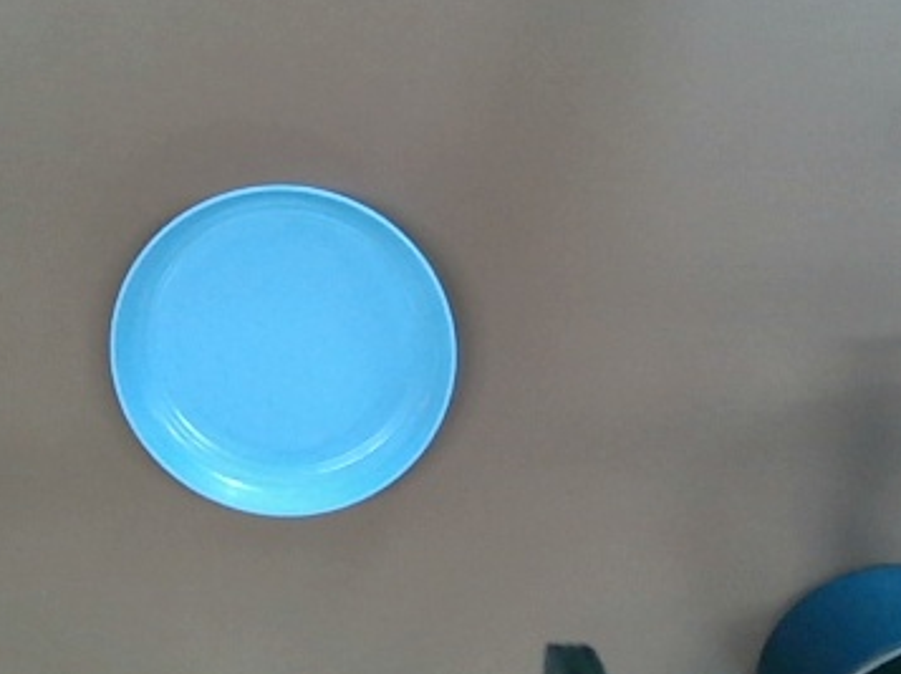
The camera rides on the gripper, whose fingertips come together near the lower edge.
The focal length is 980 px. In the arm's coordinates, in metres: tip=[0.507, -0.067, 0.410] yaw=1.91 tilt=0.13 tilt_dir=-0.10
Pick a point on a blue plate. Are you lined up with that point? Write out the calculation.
Blue plate: pixel (281, 331)
Spot straight below the gripper: (341, 251)
Offset right in the image: about -0.036 m
Offset up in the image: about -0.048 m
Image right, in the arm's axes = (cos(yaw), sin(yaw)) = (cos(1.91), sin(1.91)) = (-0.333, 0.943)
Image up, in the arm's axes = (-sin(yaw), cos(yaw)) = (-0.943, -0.333)
Move = offset right * image right + offset up * image up = -0.036 * (-0.333, 0.943) + (-0.048) * (-0.943, -0.333) = (0.057, -0.018) m
Target = tip + move = (0.507, -0.067) + (0.057, -0.018) = (0.564, -0.085) m
Distance to move = sqrt(0.057^2 + (-0.018)^2) = 0.060 m
Lined up (within 0.02 m)? 0.060 >= 0.02, so no
